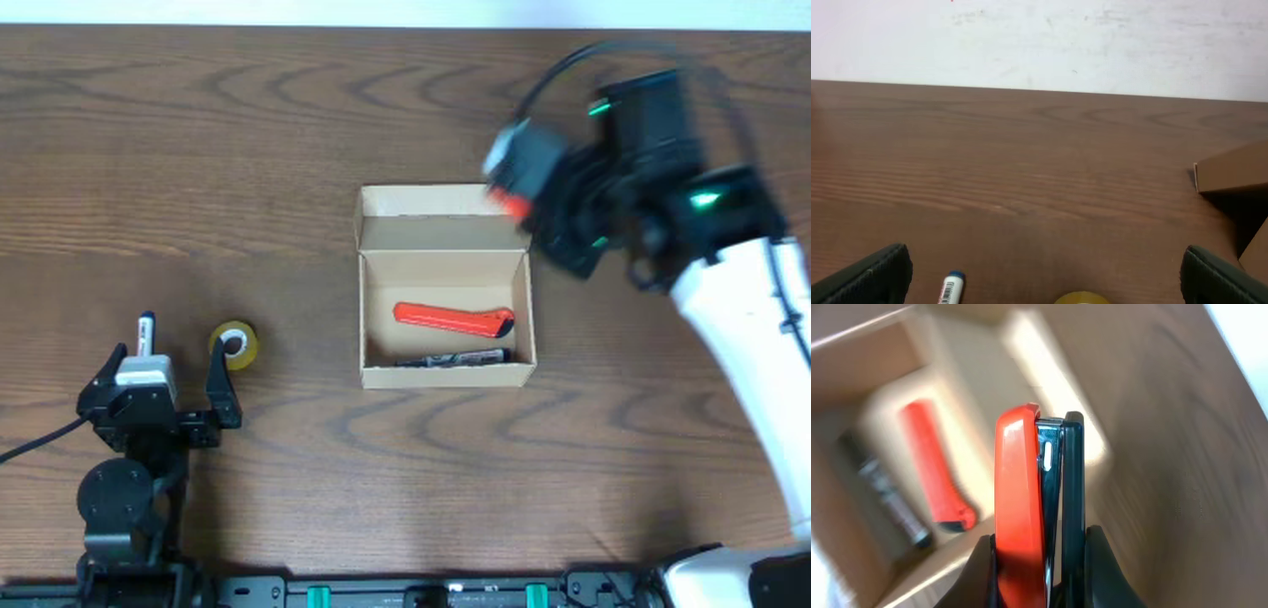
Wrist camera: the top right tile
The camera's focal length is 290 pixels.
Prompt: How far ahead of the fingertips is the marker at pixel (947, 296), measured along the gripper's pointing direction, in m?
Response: Something like 0.081m.

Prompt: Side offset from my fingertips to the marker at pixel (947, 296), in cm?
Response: Should be 7.2cm to the left.

